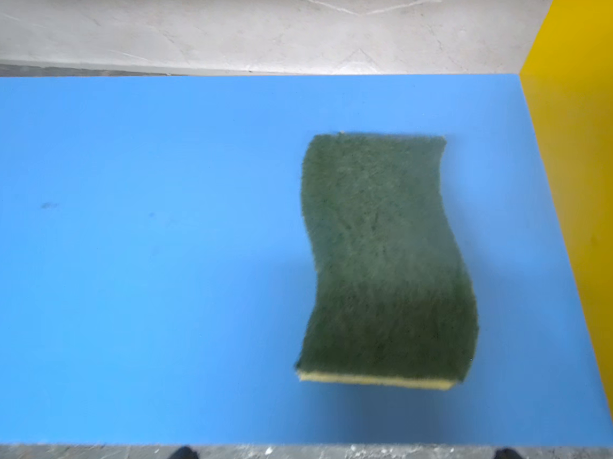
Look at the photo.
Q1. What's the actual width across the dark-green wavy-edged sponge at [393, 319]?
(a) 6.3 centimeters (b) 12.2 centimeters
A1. (a) 6.3 centimeters

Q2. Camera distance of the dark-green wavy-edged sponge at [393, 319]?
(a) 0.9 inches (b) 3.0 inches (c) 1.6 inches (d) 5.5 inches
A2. (d) 5.5 inches

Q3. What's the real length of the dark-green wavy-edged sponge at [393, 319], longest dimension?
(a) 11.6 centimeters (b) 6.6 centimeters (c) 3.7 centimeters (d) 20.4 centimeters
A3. (a) 11.6 centimeters

